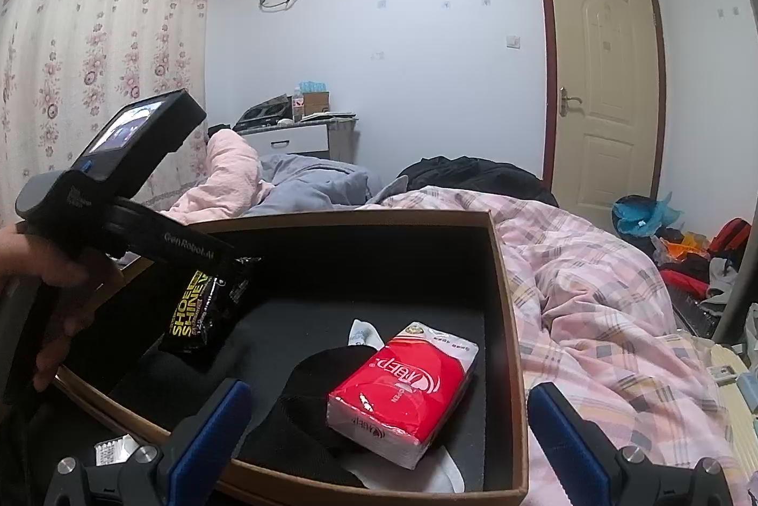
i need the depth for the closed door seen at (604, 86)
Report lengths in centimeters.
Roughly 150.9 cm.
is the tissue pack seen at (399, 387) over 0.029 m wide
yes
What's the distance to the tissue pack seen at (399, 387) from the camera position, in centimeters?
About 17.1 cm from the camera.
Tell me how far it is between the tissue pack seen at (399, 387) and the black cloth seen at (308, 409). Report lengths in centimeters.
It's about 5.5 cm.
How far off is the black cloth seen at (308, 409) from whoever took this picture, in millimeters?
About 179 mm.
